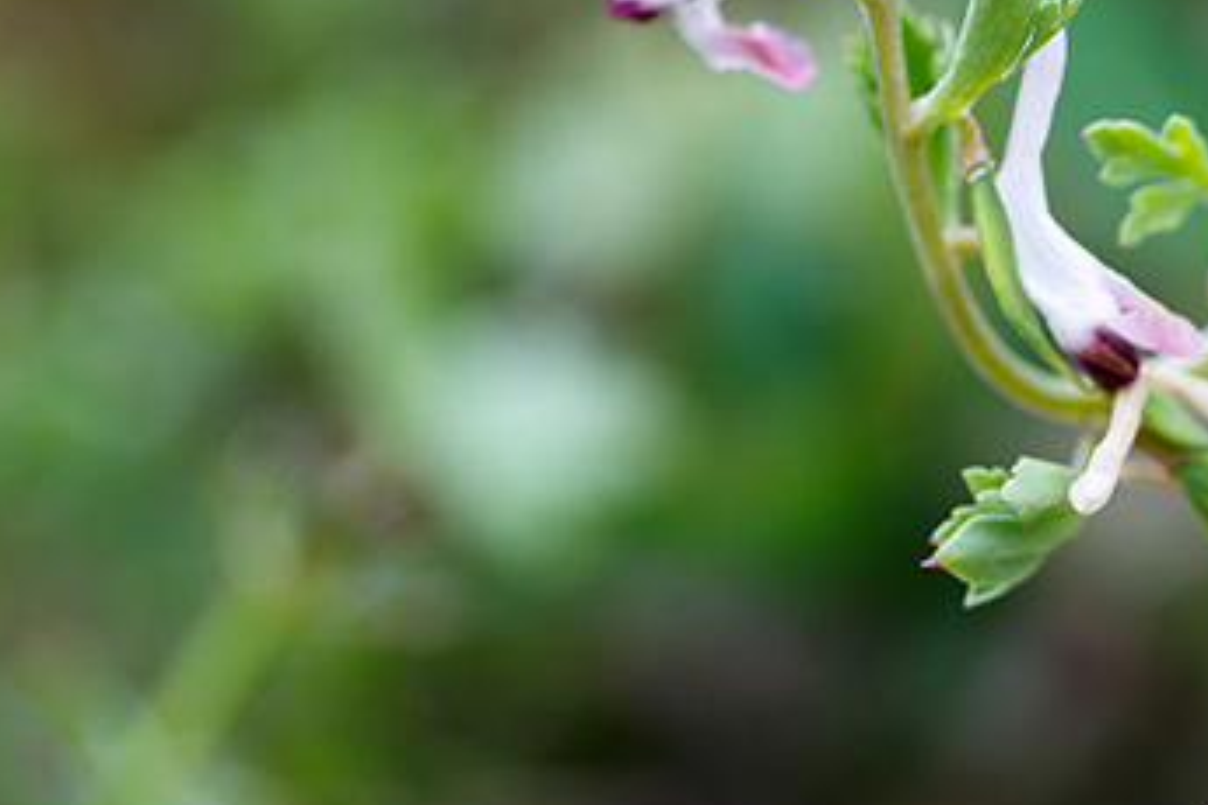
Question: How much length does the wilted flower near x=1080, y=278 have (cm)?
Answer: 1.4 cm

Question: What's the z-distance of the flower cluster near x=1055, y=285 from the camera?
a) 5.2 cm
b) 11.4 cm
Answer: b

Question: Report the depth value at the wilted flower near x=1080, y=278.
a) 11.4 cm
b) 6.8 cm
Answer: a

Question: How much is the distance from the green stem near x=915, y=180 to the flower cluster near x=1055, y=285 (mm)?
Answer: 6 mm

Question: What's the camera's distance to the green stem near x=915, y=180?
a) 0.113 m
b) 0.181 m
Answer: a

